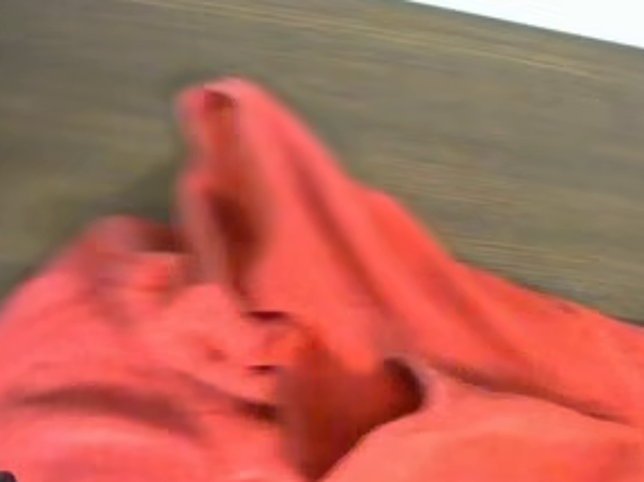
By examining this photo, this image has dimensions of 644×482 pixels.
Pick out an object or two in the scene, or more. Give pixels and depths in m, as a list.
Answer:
- shirt (407, 453): 0.223 m

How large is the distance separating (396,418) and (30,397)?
0.116 metres

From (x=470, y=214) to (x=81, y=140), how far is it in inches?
6.17

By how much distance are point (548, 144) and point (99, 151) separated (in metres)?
0.192

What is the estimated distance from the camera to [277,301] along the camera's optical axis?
23.3 centimetres

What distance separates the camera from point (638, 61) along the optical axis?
35.6cm

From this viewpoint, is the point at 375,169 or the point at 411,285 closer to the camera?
the point at 411,285

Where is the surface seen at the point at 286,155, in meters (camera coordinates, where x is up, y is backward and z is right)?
(0.031, -0.270, -0.013)

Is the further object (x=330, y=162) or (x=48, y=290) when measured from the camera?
(x=330, y=162)

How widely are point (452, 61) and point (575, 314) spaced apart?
0.132 metres

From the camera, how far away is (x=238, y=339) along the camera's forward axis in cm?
23.5

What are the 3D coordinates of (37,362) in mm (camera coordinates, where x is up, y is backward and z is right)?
(-39, -243, -91)

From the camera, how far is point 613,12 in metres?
0.344

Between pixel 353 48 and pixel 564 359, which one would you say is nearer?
pixel 564 359

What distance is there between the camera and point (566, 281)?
0.299 meters

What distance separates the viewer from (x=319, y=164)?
27.5 centimetres

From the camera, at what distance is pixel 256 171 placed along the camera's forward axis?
0.257 metres

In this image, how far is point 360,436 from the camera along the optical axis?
0.230 meters
